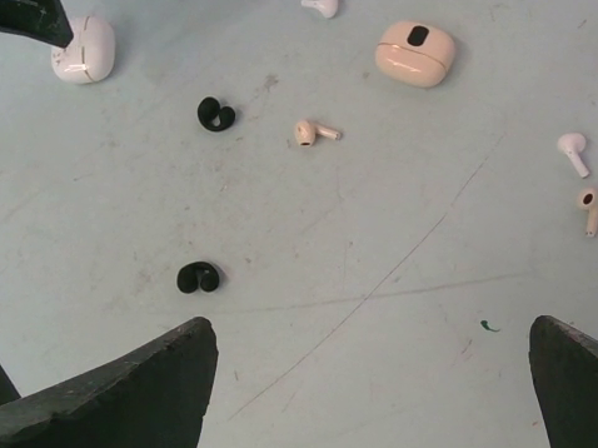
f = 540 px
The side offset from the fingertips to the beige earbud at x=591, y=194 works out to 0.142 metres right.
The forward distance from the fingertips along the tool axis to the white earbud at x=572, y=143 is 0.209 metres.
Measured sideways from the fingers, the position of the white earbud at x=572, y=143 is 0.135 metres right.
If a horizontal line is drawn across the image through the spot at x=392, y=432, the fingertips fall above it.
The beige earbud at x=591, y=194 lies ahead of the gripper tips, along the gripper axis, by 0.173 metres.
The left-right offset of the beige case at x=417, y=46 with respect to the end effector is 0.032 metres right.
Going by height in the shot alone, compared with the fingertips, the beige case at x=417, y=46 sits higher.
